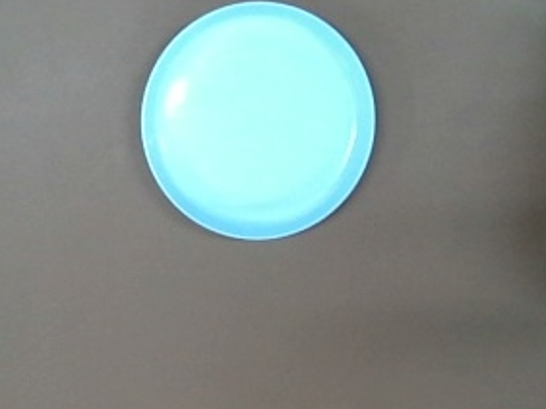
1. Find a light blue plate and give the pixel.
[258, 119]
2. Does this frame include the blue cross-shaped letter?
No.
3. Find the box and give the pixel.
Not in the image.
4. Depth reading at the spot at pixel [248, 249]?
634 mm.
